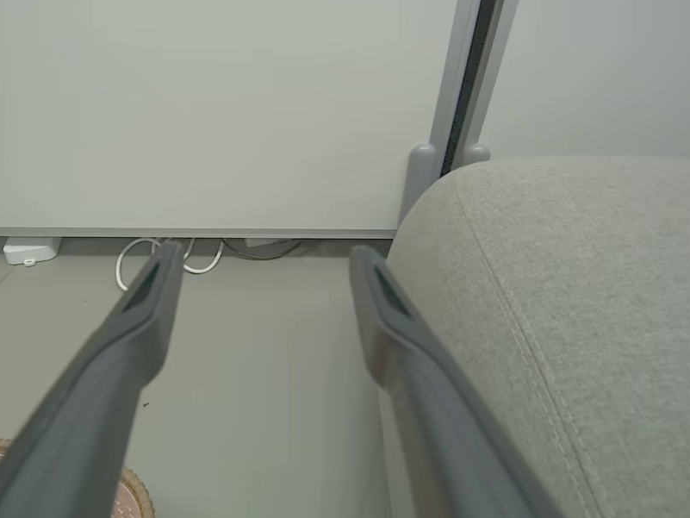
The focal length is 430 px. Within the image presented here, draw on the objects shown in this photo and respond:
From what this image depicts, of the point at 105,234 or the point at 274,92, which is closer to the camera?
the point at 274,92

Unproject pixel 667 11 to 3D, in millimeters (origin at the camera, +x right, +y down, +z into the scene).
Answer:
(408, -315, 573)

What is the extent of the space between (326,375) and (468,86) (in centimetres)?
45.8

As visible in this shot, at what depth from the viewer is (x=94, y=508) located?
6.0cm

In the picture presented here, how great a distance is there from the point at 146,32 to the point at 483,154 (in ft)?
1.711

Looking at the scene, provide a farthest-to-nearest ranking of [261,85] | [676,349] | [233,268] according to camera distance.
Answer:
[233,268] > [261,85] > [676,349]

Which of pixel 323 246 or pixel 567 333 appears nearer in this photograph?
pixel 567 333

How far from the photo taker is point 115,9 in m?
0.487

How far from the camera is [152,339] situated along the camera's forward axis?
0.079 metres

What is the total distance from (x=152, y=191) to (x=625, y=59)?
0.716m

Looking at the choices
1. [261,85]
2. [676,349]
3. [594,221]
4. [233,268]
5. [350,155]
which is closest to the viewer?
[676,349]

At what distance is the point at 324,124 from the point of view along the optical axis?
2.051 ft

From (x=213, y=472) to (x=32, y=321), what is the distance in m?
0.405

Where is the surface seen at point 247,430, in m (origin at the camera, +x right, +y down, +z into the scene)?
(-0.123, 0.217, 0.530)

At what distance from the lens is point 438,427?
0.065 metres

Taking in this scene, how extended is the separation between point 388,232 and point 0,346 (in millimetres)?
659

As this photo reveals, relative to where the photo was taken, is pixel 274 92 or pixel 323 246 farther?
pixel 323 246

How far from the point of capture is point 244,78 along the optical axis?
56.6 cm

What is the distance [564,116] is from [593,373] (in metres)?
0.549

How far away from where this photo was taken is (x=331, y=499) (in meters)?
0.484

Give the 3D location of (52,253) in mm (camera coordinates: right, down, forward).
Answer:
(-564, -7, 734)

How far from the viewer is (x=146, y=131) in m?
0.597

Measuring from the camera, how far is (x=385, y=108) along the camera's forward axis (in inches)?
24.46
